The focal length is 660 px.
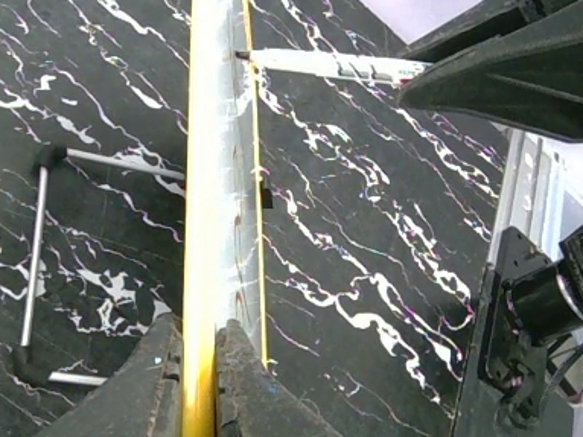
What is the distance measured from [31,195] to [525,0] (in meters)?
0.285

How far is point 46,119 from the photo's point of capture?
0.423 metres

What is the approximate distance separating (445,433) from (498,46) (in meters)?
0.341

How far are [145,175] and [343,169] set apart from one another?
0.202 meters

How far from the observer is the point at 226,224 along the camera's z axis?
0.140 metres

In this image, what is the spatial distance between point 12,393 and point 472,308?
1.376ft

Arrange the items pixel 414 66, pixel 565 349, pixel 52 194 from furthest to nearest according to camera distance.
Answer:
pixel 565 349, pixel 52 194, pixel 414 66

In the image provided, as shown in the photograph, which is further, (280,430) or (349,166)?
(349,166)

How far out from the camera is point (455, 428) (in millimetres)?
523

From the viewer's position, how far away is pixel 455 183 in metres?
0.696

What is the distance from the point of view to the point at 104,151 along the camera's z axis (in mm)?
441

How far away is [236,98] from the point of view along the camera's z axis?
0.160 meters

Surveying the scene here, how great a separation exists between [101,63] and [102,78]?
0.014 meters

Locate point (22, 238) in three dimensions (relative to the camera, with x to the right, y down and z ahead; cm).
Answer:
(-15.9, 1.1, 37.2)

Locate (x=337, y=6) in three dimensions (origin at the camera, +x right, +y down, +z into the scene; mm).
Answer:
(46, -224, 722)

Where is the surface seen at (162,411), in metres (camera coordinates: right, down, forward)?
(-0.017, 0.026, 0.086)

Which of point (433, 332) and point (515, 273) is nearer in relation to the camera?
point (433, 332)

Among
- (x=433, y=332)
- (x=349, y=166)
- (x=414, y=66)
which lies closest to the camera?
(x=414, y=66)

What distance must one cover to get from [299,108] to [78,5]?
20.8 cm

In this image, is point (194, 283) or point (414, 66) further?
point (414, 66)

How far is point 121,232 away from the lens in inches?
16.45

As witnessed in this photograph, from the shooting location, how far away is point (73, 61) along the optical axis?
1.516 ft

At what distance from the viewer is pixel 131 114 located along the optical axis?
1.545ft
